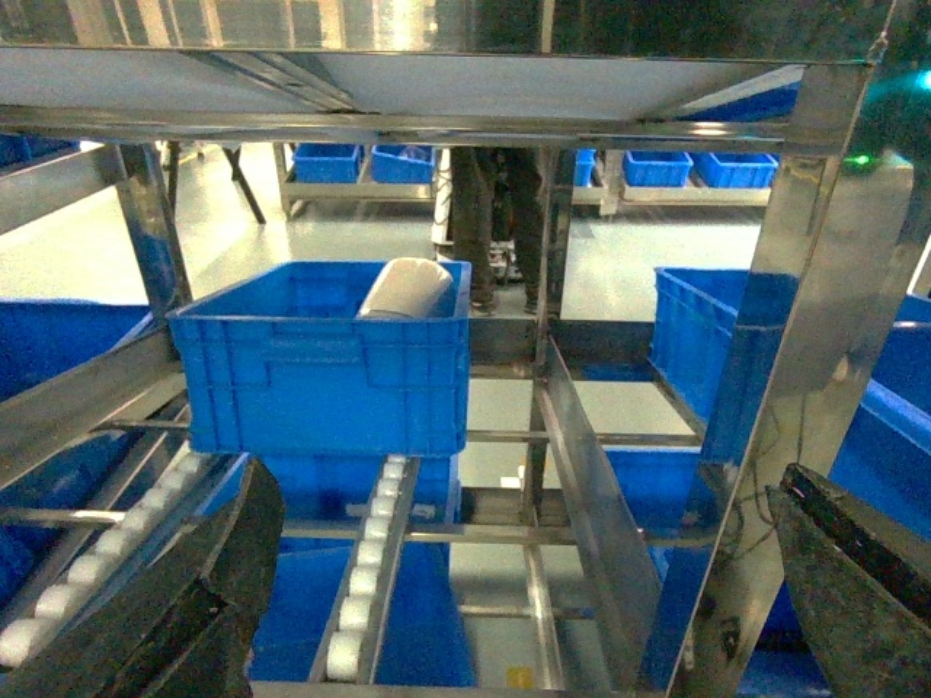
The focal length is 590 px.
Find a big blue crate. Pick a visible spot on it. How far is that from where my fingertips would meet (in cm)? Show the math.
Where the fingertips would meet: pixel (533, 495), depth ~ 10.0 cm
Big blue crate: pixel (293, 377), depth ~ 62.8 cm
Forward = object depth - fingertip depth = 62.8 - 10.0 = 52.8 cm
Right of the fingertips ~ -21.2 cm
Down from the fingertips ~ -0.7 cm
Straight-line distance = sqrt(forward**2 + right**2 + down**2) = sqrt(52.8**2 + (-21.2)**2 + (-0.7)**2) = 56.9 cm
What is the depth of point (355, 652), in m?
0.412
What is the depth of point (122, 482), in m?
0.946
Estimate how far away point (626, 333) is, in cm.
103.6
